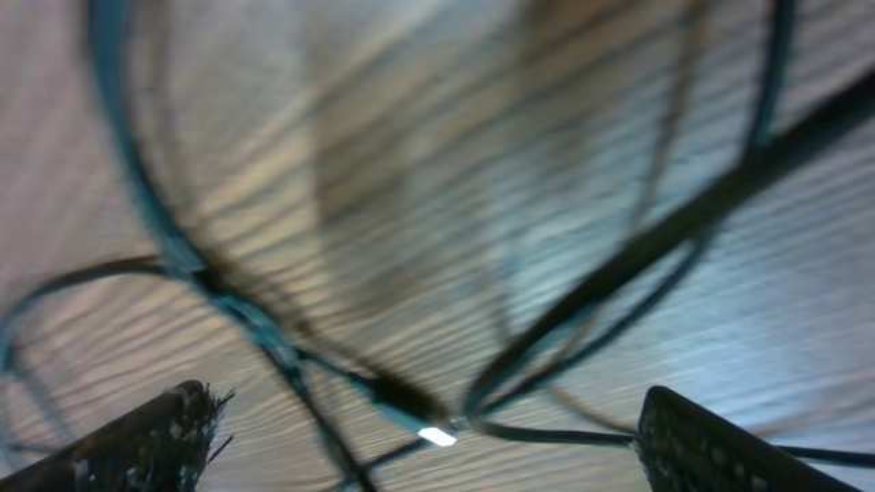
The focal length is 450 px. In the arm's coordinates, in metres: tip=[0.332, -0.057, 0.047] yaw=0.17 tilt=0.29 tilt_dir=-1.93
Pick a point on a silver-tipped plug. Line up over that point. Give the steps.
Silver-tipped plug: pixel (436, 436)
Where the gripper would land: (460, 251)
Error right in the picture ≈ -0.006 m
Error up in the picture ≈ -0.107 m
Picture right, in the arm's axes = (cos(yaw), sin(yaw)) = (cos(0.17), sin(0.17)) = (0.986, 0.169)
Picture up, in the arm's axes = (-sin(yaw), cos(yaw)) = (-0.169, 0.986)
Move = error right * picture right + error up * picture up = -0.006 * (0.986, 0.169) + (-0.107) * (-0.169, 0.986) = (0.012, -0.107) m
New position = tip + move = (0.332, -0.057) + (0.012, -0.107) = (0.344, -0.164) m
Distance to move = sqrt(0.012^2 + (-0.107)^2) = 0.108 m
Lined up before the move (within 0.02 m)? 0.108 >= 0.02, so no
